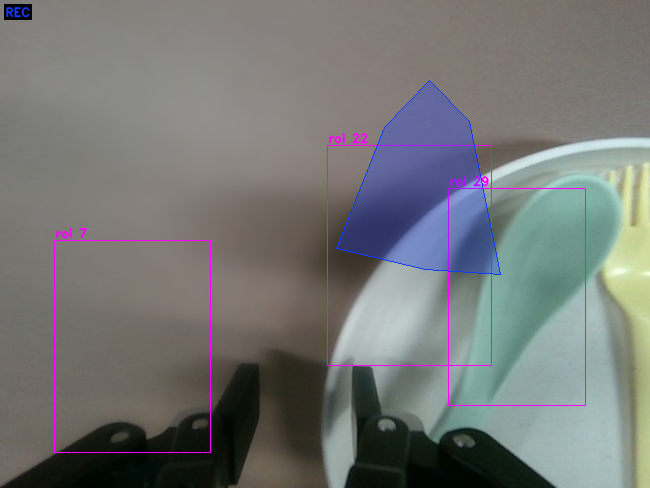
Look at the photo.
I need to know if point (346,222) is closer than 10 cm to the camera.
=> Nope
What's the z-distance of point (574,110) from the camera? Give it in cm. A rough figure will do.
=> 16
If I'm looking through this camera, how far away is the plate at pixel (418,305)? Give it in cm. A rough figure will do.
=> 16
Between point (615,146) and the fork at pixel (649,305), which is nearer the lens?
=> point (615,146)
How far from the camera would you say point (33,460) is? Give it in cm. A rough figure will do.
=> 18
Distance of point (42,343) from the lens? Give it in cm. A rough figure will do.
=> 17
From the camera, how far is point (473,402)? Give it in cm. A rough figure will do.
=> 16
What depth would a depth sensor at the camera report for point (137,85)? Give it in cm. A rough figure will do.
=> 16
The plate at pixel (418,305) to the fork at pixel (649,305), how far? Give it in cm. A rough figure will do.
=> 9
